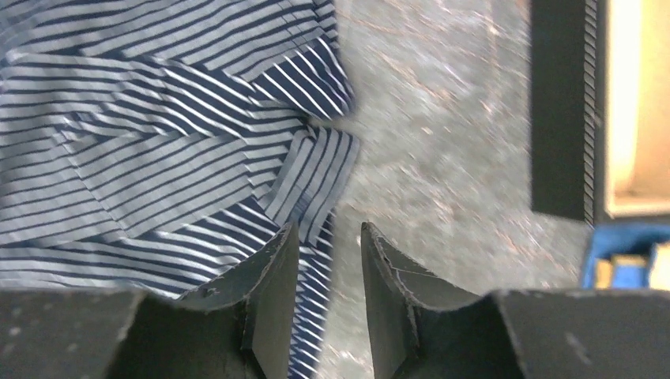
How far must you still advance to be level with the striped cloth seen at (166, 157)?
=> 5.2 cm
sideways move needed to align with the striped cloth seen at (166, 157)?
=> 9.1 cm left
